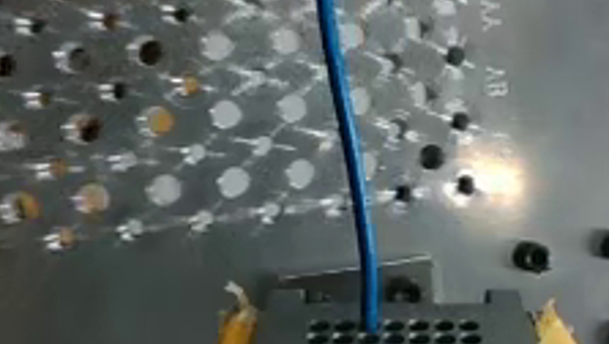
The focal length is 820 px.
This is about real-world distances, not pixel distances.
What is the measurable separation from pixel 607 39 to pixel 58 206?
17.3cm

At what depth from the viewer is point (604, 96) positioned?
0.255m

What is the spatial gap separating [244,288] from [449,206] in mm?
68

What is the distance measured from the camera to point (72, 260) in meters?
0.243

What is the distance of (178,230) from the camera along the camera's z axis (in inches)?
9.65

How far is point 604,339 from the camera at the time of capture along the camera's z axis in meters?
0.257

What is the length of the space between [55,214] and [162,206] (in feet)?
0.097

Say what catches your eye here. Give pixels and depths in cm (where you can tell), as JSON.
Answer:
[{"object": "blue cable", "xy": [342, 107]}, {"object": "perforated table", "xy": [4, 80], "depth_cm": 24.1}]

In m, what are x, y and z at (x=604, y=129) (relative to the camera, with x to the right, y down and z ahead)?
(0.095, -0.014, 0.255)

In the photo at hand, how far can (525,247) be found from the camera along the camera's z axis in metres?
0.252

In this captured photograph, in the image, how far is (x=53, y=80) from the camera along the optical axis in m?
0.242

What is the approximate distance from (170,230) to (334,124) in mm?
58

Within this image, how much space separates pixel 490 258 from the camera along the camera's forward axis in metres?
0.253

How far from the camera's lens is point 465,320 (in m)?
0.118

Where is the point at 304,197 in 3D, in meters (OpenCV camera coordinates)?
(0.000, 0.008, 0.248)
